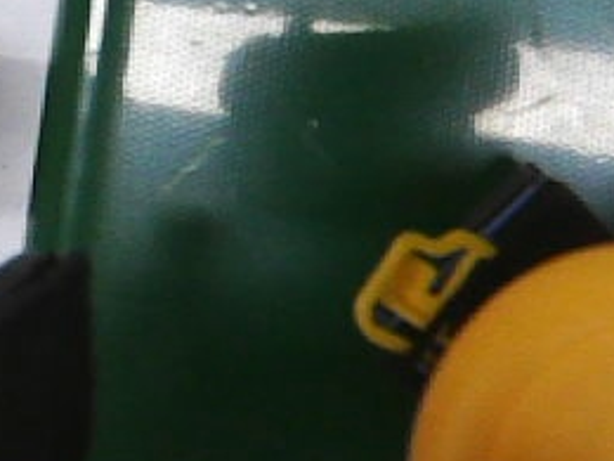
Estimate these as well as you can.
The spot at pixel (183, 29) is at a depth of 16 cm.
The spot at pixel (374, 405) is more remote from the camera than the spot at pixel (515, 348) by 7 cm.
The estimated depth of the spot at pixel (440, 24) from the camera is 16 cm.
